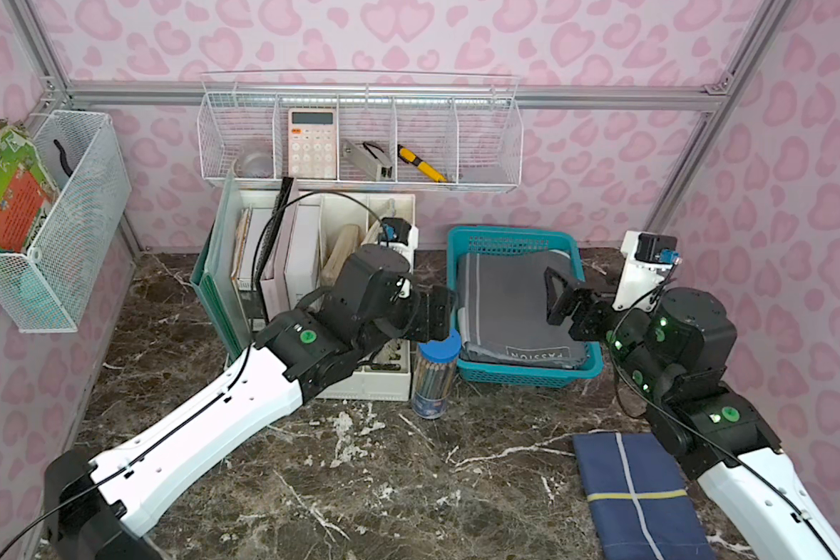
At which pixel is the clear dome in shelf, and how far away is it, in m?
(259, 165), 0.999 m
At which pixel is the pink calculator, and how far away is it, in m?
(311, 131), 0.964 m
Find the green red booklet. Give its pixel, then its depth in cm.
(8, 185), 74.6 cm
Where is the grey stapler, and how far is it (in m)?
(366, 155), 1.011 m
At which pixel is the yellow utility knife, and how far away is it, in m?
(423, 165), 0.998 m
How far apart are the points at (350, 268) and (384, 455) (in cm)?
49.8
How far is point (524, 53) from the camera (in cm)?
93.7
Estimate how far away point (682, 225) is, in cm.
115.1
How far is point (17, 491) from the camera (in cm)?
86.3
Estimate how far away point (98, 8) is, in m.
0.871
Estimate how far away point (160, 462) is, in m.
0.435
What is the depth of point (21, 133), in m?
0.740
